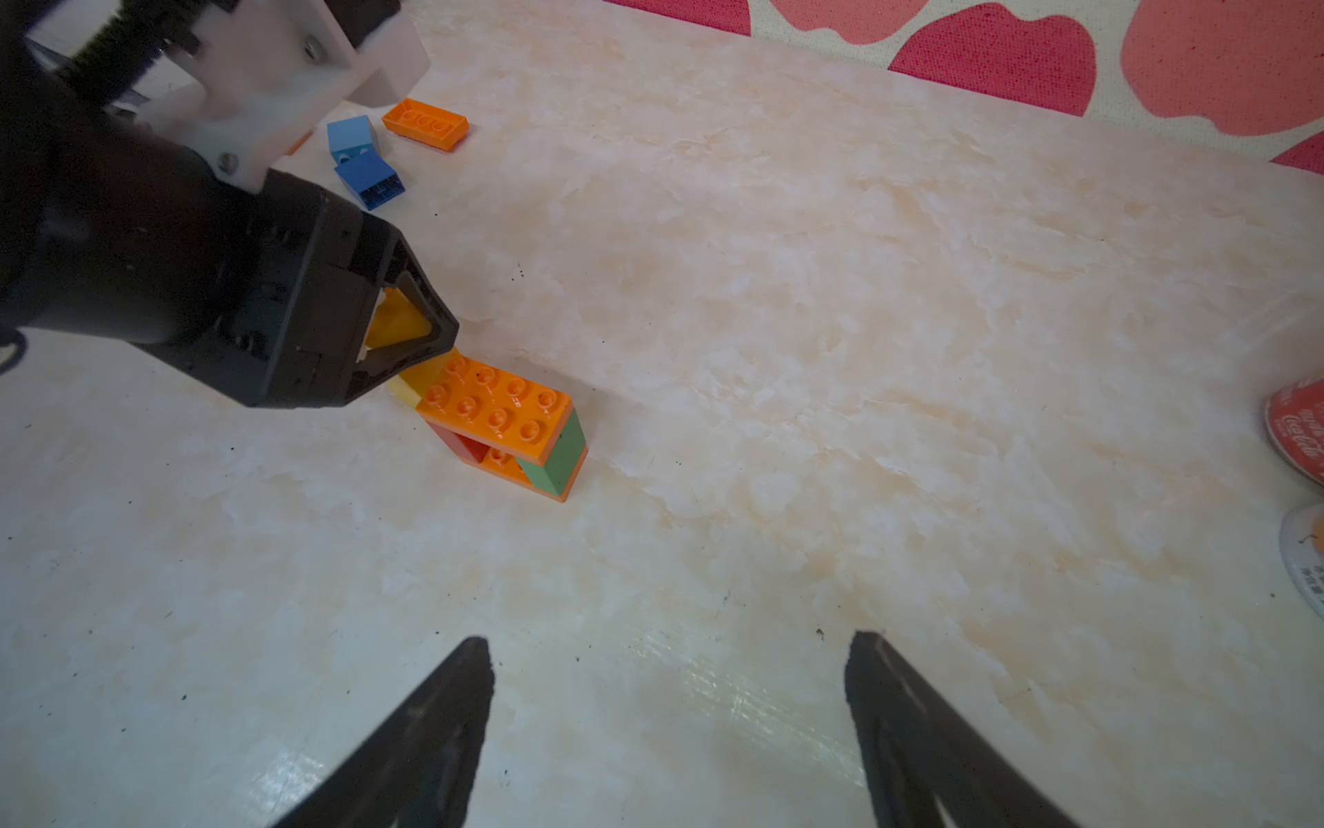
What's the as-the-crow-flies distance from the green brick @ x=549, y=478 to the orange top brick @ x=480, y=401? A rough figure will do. about 2 inches
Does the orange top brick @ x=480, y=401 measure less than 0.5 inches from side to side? no
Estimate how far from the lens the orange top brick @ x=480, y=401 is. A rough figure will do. about 8 inches
